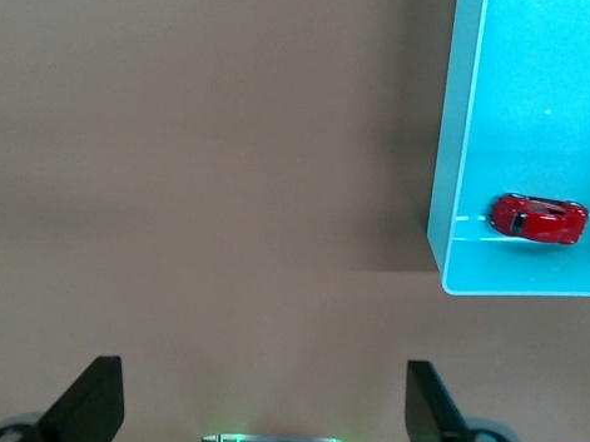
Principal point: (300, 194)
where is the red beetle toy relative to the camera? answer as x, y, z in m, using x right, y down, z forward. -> (0.250, 0.025, 0.506)
